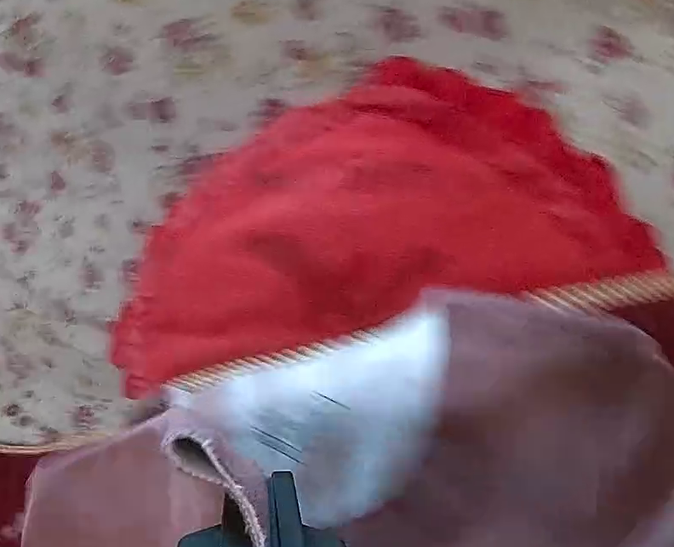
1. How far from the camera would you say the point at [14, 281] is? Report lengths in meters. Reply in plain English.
0.498 meters, roughly.
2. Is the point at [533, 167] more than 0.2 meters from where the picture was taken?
yes
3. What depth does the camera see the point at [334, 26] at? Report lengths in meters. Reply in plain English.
Estimated at 0.343 meters.
